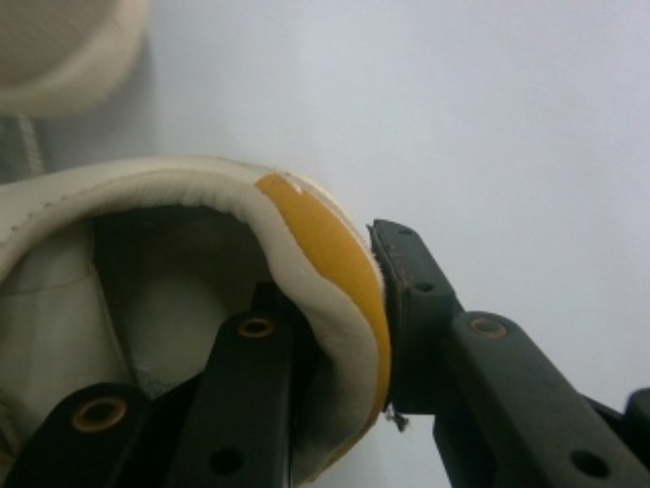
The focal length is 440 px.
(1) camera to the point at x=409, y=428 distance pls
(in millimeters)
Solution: Somewhere near 139 mm.
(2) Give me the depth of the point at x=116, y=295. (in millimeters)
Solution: Around 112 mm.
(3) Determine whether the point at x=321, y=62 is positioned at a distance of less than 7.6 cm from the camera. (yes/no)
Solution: No.
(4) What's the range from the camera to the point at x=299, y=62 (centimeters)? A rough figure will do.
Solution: Maybe 14 cm.
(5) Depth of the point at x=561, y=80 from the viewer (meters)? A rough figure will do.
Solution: 0.14 m from the camera.
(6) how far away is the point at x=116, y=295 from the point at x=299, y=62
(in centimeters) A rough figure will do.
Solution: My estimate is 9 cm.
